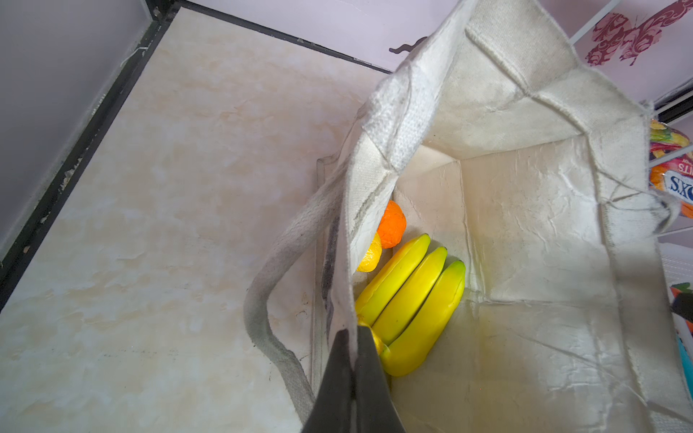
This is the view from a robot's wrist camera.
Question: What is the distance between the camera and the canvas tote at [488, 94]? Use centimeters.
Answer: 16.8

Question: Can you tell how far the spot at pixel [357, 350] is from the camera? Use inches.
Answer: 3.1

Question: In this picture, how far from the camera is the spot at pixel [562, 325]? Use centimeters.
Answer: 23.8

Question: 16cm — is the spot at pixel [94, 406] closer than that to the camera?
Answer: no

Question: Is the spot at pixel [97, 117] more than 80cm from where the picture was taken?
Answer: no

